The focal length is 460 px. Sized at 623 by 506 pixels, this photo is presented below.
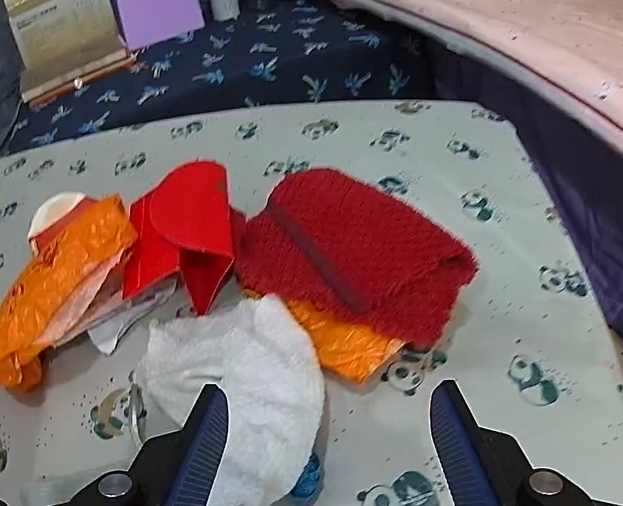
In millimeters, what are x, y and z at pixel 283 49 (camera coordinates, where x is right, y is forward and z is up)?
(-47, 702, 332)

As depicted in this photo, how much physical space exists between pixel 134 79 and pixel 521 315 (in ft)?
2.245

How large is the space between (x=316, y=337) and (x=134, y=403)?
0.111 metres

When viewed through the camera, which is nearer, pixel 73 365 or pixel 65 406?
pixel 65 406

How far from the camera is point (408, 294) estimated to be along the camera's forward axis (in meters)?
0.225

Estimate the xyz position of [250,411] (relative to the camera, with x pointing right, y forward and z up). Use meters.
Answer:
(-0.027, 0.188, -0.067)

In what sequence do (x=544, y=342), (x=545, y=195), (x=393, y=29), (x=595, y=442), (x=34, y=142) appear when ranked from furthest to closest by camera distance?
(x=393, y=29), (x=34, y=142), (x=545, y=195), (x=544, y=342), (x=595, y=442)

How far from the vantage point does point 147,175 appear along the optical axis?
16.06 inches

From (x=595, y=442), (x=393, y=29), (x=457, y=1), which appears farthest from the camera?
(x=393, y=29)

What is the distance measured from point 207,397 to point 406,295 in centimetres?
13.8

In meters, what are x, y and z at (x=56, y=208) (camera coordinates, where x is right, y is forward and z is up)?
(-0.197, 0.319, 0.037)

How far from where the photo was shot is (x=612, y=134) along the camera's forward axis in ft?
1.184

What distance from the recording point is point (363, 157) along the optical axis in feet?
1.255

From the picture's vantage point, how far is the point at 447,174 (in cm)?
35.8

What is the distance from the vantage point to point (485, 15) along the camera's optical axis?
0.538 meters

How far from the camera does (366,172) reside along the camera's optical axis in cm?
36.6

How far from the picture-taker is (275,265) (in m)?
0.262

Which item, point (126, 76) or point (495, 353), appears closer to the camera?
point (495, 353)

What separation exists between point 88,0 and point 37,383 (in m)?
0.816

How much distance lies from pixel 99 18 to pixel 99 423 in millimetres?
850

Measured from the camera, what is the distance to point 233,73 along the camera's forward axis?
0.648 meters

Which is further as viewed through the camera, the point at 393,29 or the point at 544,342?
the point at 393,29

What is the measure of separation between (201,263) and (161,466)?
0.185 metres
